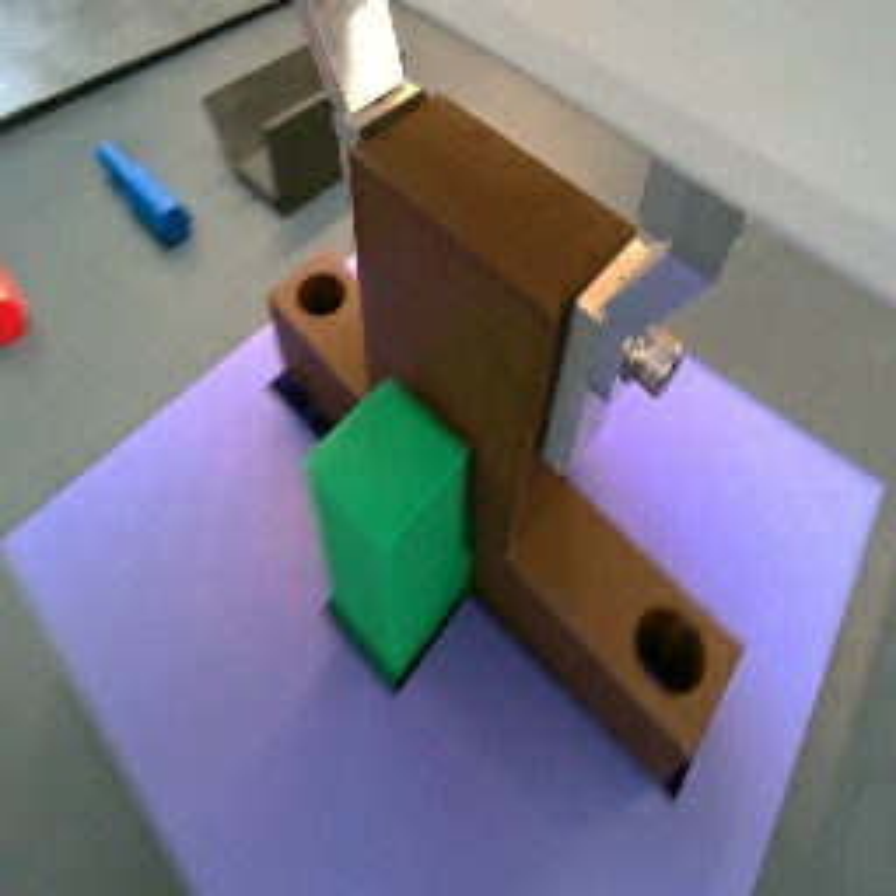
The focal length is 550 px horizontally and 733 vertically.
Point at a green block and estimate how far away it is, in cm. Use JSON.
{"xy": [390, 481], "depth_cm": 13.5}
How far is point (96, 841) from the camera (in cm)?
19.2
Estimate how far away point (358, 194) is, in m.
0.136
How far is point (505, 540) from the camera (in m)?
0.156
